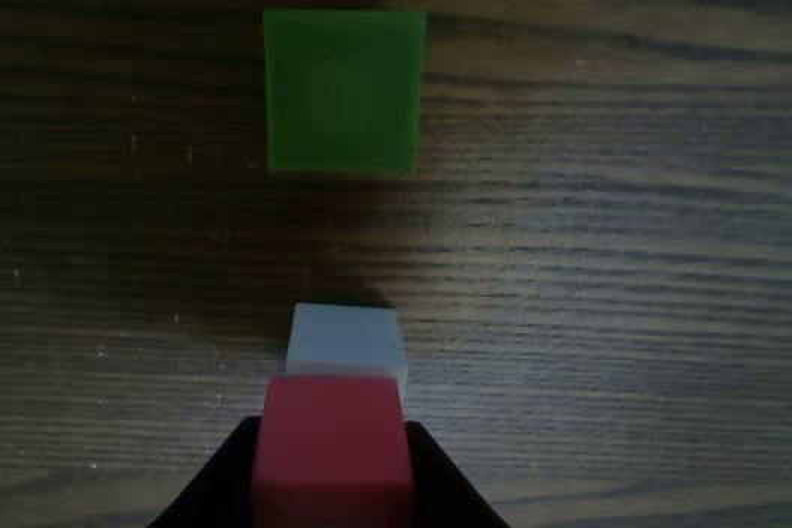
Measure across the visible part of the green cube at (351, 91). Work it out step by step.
Physical size ≈ 2.6 cm
Endpoints: (266, 90), (419, 93)
Size in pixels = √((419 - 266)² + (93 - 90)²) = 153 px
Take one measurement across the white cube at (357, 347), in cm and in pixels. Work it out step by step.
Physical size ≈ 2.6 cm
Endpoints: (290, 335), (405, 356)
Size in pixels = √((405 - 290)² + (356 - 335)²) = 117 px
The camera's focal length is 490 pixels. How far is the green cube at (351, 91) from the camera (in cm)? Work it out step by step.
Depth = focal length × physical size / size in pixels = 490 × 2.6 / 153 = 8.3 cm
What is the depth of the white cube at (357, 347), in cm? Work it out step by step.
Depth = focal length × physical size / size in pixels = 490 × 2.6 / 117 = 10.9 cm
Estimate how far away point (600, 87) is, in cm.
10.4
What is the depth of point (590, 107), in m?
0.105
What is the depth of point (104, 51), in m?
0.102
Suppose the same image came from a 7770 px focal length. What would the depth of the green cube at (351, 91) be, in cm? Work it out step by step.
Depth = focal length × physical size / size in pixels = 7770 × 2.6 / 153 = 132.0 cm
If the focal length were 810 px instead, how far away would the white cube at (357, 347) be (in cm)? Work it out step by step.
Depth = focal length × physical size / size in pixels = 810 × 2.6 / 117 = 18.0 cm
